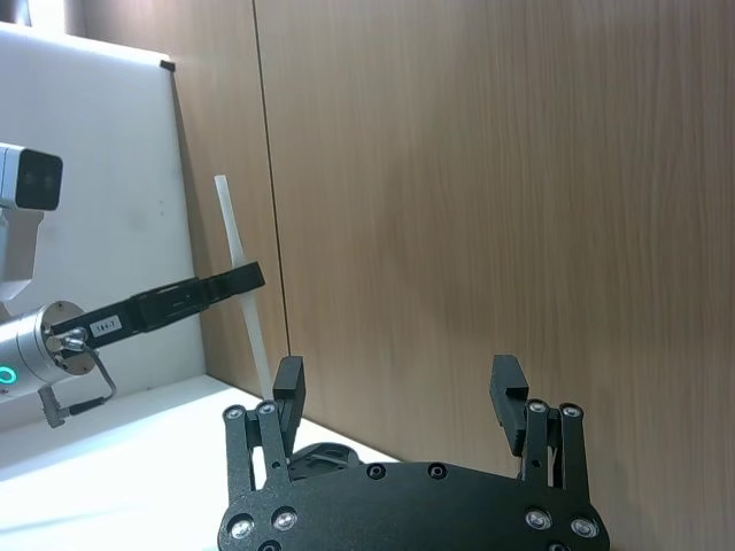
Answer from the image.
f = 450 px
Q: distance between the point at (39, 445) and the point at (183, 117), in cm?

Approx. 62.5 cm

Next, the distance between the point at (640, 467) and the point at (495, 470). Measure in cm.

Approx. 14.5 cm

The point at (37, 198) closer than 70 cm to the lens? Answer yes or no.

Yes

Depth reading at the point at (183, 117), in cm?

Approx. 88.6 cm

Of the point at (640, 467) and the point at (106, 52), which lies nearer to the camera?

The point at (640, 467)

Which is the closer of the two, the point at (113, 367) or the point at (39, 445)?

The point at (39, 445)

